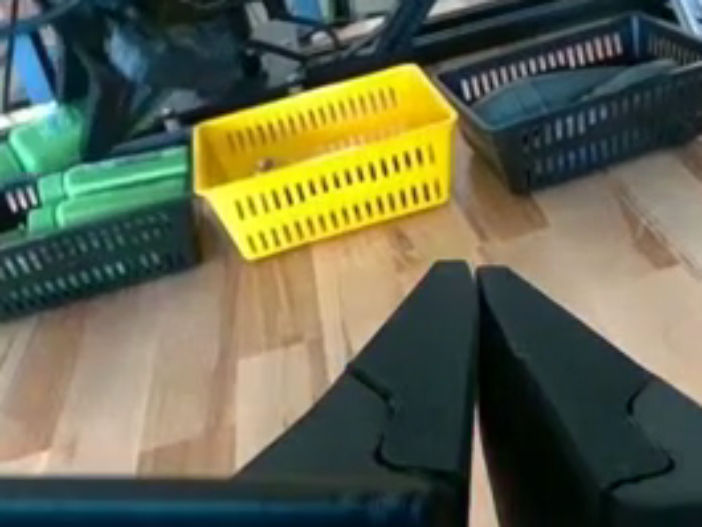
the yellow bin at (x=319, y=162) distance from lens (centimetres)	48
the yellow bin at (x=319, y=162) width (real) (centimetres)	14
straight-line distance the yellow bin at (x=319, y=162) to the black bin at (x=626, y=123) (centimetres)	18
